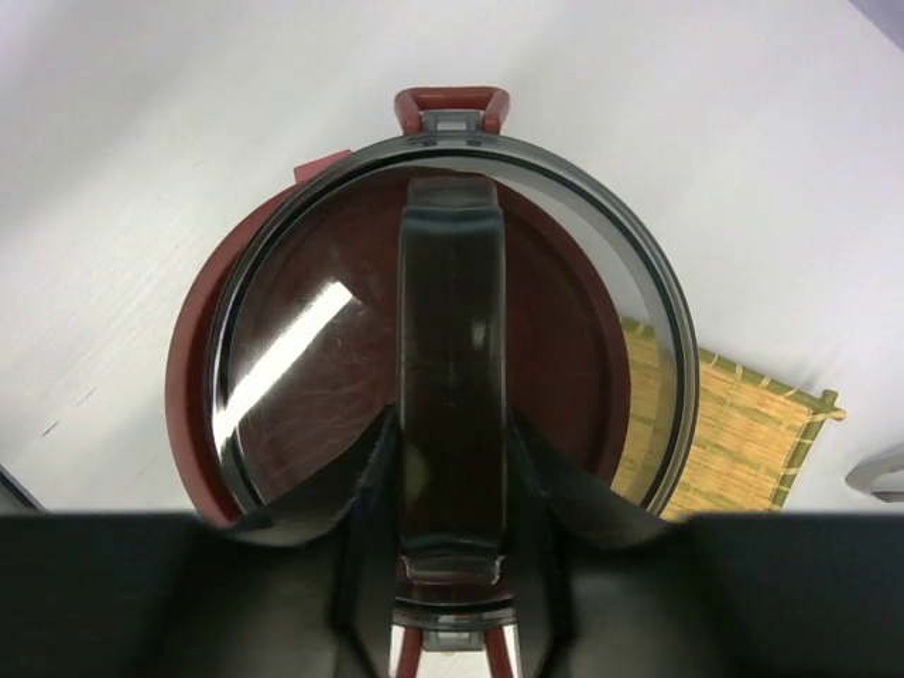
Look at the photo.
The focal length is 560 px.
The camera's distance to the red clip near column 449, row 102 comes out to 180 mm.
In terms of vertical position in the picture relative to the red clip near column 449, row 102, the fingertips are further down.
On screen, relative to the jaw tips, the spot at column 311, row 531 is lower.
